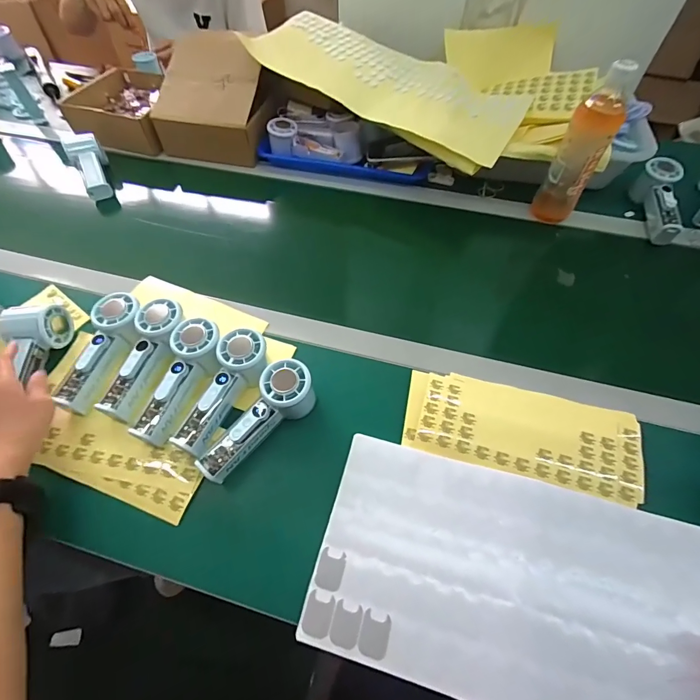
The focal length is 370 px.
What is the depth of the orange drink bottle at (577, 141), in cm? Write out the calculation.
Edge pixels: (631, 60), (539, 220)
Physical size ~ 27.2 cm
Size in pixels = sqrt((631 - 539)**2 + (220 - 60)**2) = 185 px
Distance = focal length * physical size / size in pixels = 370 * 27.2 / 185 = 54.4 cm
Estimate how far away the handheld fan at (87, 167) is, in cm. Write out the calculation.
Edge pixels: (73, 133), (109, 199)
Physical size ~ 14.1 cm
Size in pixels = sqrt((109 - 73)**2 + (199 - 133)**2) = 75 px
Distance = focal length * physical size / size in pixels = 370 * 14.1 / 75 = 69.6 cm
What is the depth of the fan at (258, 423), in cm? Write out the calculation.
Edge pixels: (202, 474), (308, 368)
Physical size ~ 17.3 cm
Size in pixels = sqrt((308 - 202)**2 + (474 - 368)**2) = 150 px
Distance = focal length * physical size / size in pixels = 370 * 17.3 / 150 = 42.7 cm
